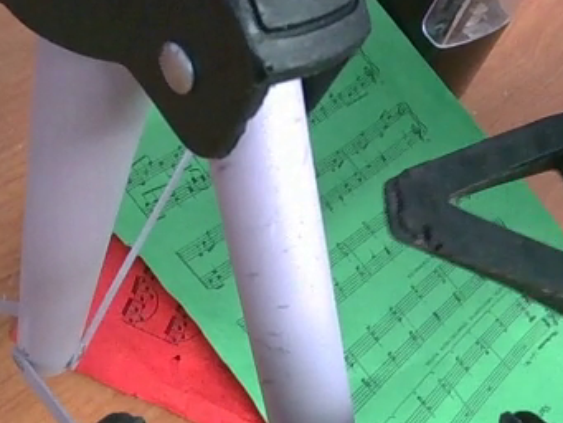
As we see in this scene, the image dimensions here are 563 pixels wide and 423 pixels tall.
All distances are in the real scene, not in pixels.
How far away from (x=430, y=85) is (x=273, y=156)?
1.010ft

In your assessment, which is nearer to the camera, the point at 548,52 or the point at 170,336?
the point at 170,336

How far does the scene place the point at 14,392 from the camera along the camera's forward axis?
253 mm

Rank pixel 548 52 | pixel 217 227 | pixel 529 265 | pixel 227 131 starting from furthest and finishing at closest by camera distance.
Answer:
pixel 548 52 > pixel 217 227 > pixel 529 265 > pixel 227 131

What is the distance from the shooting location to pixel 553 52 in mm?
508

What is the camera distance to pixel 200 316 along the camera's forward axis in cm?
28.7

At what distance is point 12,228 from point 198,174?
0.294 ft

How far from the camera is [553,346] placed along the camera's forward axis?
0.350 m

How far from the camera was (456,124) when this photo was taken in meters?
0.372

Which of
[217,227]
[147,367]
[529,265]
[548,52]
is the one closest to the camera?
[529,265]

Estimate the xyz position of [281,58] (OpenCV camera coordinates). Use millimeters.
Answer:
(0, -16, 68)

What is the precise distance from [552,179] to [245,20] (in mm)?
408

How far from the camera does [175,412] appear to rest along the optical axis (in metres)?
0.268

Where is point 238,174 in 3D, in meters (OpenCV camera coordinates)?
(-0.005, -0.004, 0.079)

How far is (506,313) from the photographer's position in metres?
0.350

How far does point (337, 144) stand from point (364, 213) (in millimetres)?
42

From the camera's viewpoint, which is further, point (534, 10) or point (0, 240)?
point (534, 10)

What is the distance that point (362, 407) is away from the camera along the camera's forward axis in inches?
11.66

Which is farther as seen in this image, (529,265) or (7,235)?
(7,235)

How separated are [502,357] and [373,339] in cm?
7.6

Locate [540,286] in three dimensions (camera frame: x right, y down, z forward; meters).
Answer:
(0.060, 0.017, 0.146)

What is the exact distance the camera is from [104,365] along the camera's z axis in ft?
0.876
